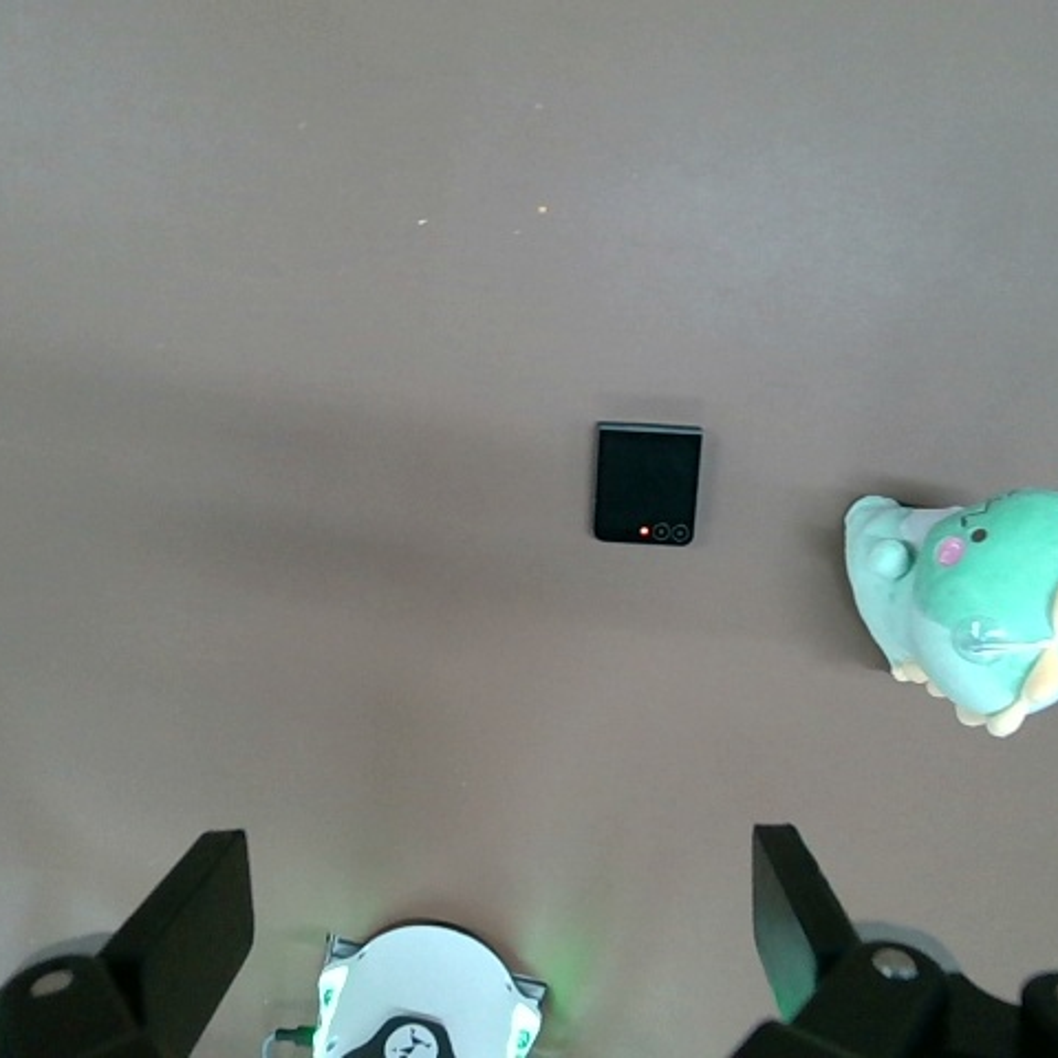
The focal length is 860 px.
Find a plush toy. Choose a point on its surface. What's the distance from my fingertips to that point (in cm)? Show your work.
Where the fingertips would meet: pixel (502, 843), depth ≈ 16.4 cm
Plush toy: pixel (990, 600), depth ≈ 43.4 cm
Forward = object depth − fingertip depth = 43.4 − 16.4 = 27.0 cm
Right of the fingertips ≈ 23.2 cm
Down from the fingertips ≈ -2.5 cm
Distance = √(forward² + right² + down²) = √(27.0² + 23.2² + (-2.5)²) = 35.7 cm
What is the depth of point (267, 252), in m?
0.58
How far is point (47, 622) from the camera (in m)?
0.66
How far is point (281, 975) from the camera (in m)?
0.72
